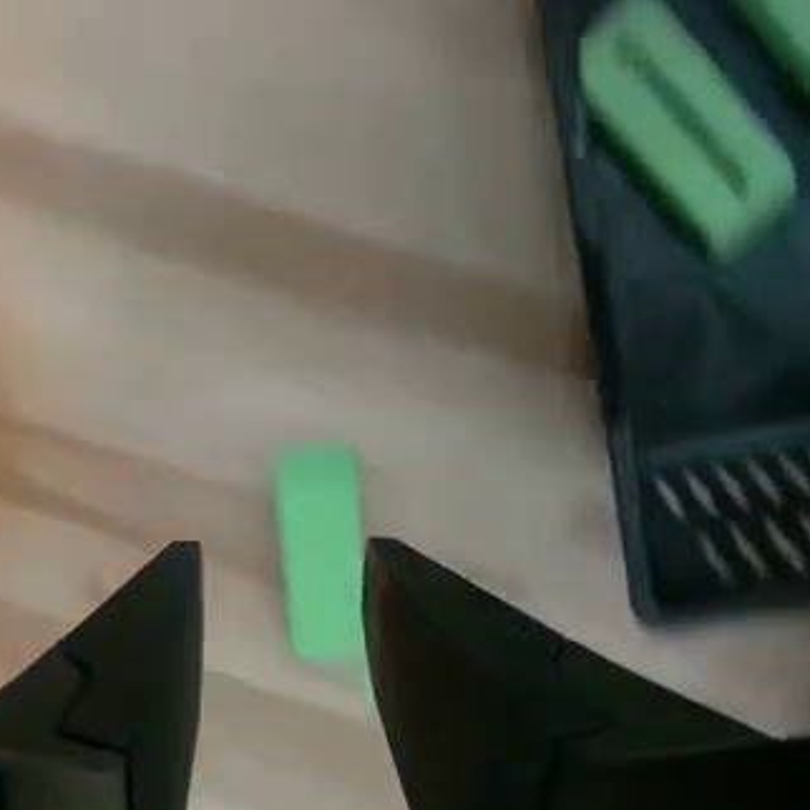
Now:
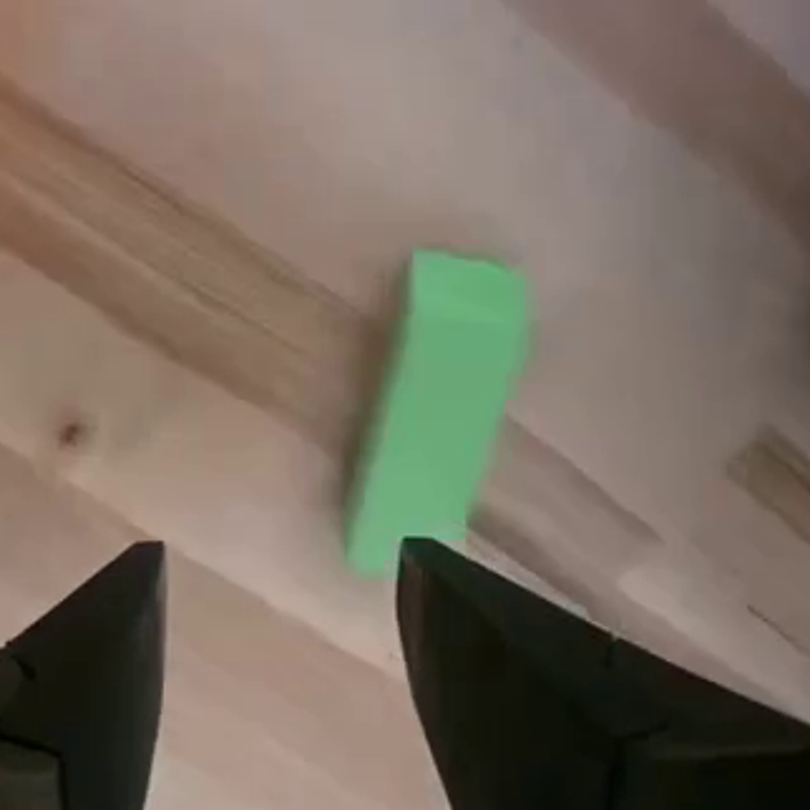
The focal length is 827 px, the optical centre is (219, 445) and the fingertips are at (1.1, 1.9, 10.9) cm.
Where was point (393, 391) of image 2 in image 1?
[285, 534]
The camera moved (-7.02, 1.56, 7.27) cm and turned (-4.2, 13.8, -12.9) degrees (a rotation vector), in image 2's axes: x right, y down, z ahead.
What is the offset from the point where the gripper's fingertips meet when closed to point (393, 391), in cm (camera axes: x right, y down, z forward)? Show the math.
In image 1: (285, 534)
Lens distortion: small
Without the rotation = (285, 534) rotated by (4.2, -13.8, 12.9) degrees = (71, 464)
Parallax in x = 71 - 393 = -322 px
Pixels from centre = 71 - 219 = -148 px
Depth = (focal length × move right - pixels from centre × move ahead) / parallax = (827 × (-7.02) - (-148) × 7.27) / (-322) = (-5805.54 - (-1075.96)) / (-322) = -4729.58 / (-322) = 14.7 cm
Right of the camera = (x - centre x) × depth / focal length = (393 - 219) × 14.7 / 827 = 3.1 cm
Down from the camera = (y - centre y) × depth / focal length = (391 - 445) × 14.7 / 827 = -1.0 cm
From the fingertips = (right, down, depth) - fingertips = (3.1, -1.0, 14.7) - (1.1, 1.9, 10.9) = (2.0, -2.9, 3.8) cm
If I closed now, would that point be between the fingertips? no
